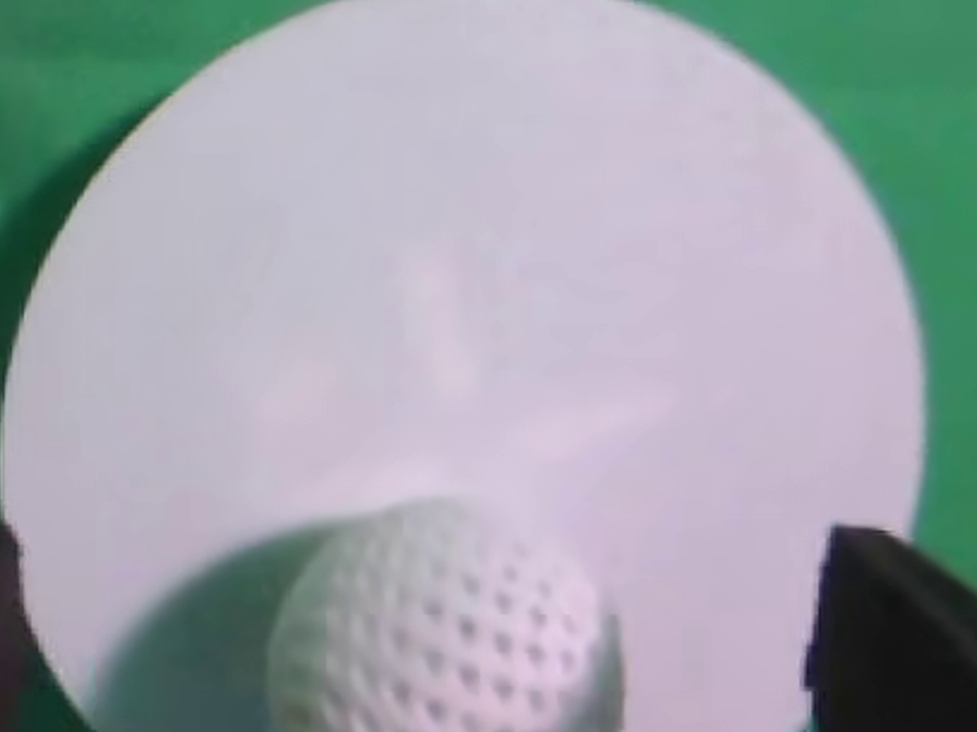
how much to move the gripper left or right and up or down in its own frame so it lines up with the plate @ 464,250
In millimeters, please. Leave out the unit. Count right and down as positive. (5, -24)
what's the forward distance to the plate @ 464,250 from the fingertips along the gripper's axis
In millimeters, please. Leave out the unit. 45
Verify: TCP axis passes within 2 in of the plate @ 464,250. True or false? True.
